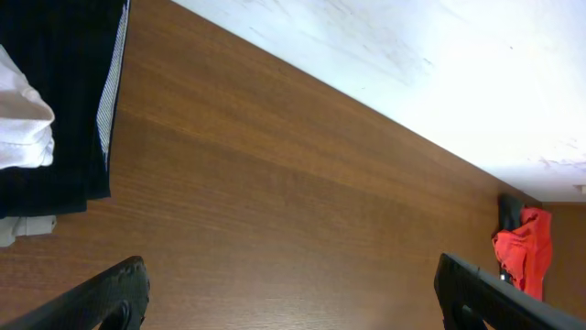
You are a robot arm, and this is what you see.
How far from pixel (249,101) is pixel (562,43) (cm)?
Approximately 36.0 centimeters
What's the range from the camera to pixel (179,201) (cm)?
Approximately 33.6 centimeters
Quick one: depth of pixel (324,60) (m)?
Approximately 0.420 meters
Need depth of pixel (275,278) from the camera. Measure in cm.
Approximately 39.4 centimeters
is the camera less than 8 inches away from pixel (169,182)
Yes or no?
No
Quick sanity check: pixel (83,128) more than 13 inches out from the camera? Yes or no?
No
